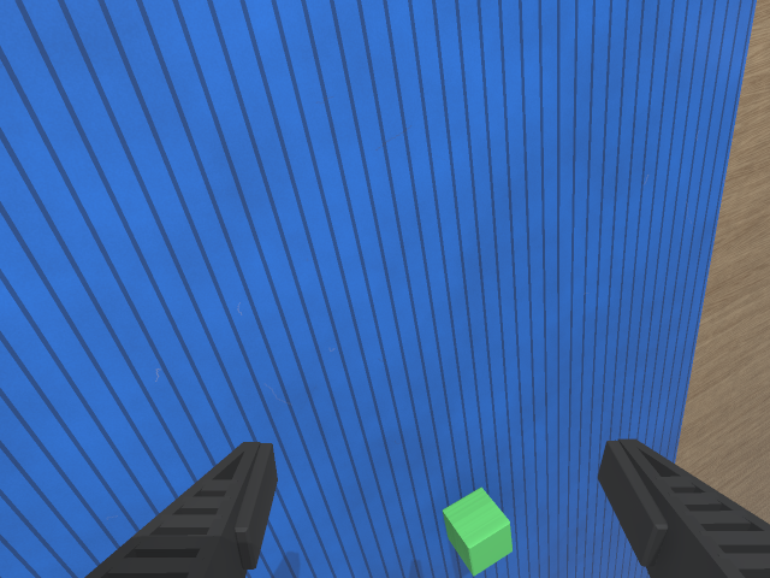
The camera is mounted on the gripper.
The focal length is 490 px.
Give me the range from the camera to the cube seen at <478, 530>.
about 32.4 cm
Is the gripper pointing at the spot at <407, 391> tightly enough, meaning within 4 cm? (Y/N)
N
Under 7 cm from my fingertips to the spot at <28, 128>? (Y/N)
N
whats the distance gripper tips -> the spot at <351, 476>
about 21.0 cm
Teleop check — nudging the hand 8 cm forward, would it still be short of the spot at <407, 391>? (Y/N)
Y
